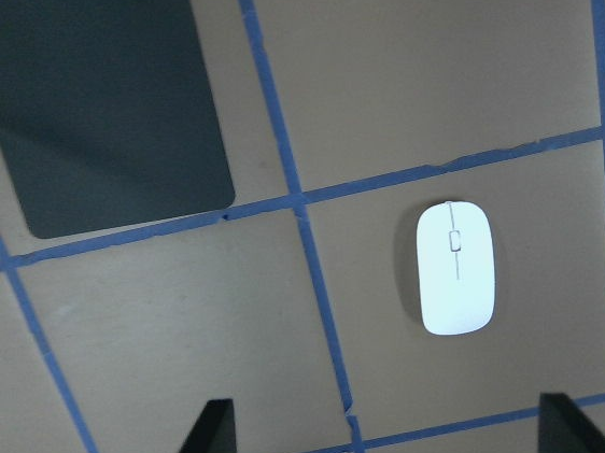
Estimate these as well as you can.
The mouse — how far ahead of the fingertips along the approach axis?
227 mm.

How far is the mouse displaced sideways from the gripper fingers?
69 mm right.

From the wrist camera's point of view, how high or low is the mouse relative to the gripper's aim?
35 mm up.

